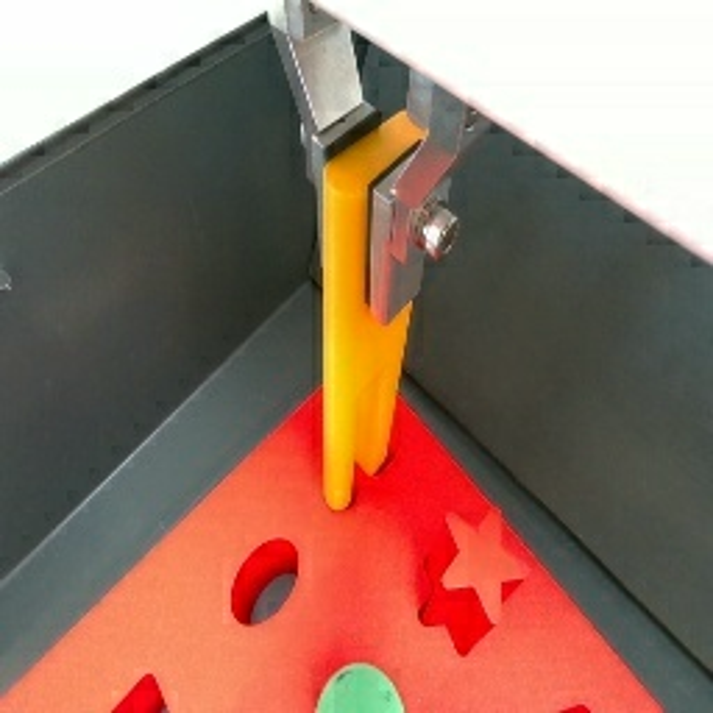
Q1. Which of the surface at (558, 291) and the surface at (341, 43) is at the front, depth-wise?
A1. surface at (341, 43)

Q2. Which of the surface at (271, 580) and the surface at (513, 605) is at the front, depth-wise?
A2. surface at (513, 605)

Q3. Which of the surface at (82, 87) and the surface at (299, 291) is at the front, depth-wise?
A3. surface at (82, 87)

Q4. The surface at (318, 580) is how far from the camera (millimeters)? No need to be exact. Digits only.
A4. 217

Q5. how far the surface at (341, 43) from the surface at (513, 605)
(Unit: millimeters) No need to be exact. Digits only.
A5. 199

